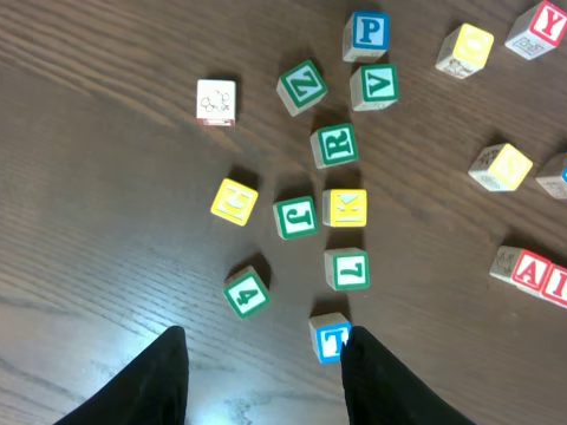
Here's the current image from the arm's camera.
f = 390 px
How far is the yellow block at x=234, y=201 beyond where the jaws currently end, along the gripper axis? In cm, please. About 20.9 centimetres
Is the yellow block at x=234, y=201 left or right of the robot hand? Left
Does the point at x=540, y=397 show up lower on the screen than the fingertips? Yes
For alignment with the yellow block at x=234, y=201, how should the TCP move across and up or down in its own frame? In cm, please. Left by 2.2 centimetres, down by 5.5 centimetres
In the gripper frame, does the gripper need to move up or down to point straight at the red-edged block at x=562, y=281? Down
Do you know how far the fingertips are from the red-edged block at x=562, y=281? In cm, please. About 34.9 centimetres
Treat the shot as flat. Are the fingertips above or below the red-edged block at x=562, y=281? Below
